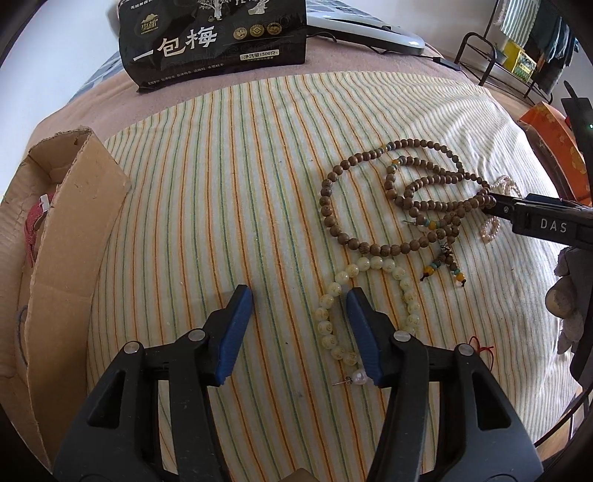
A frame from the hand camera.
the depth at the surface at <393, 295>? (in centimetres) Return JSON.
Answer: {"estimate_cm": 11.7}
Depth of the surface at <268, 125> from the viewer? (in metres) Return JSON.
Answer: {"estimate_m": 0.167}
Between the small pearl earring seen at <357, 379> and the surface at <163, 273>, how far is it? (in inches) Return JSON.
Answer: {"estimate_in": 4.9}
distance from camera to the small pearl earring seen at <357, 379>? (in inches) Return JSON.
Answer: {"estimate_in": 3.8}
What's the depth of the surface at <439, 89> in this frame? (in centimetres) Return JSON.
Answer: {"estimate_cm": 21.6}
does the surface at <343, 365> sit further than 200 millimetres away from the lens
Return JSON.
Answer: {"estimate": false}
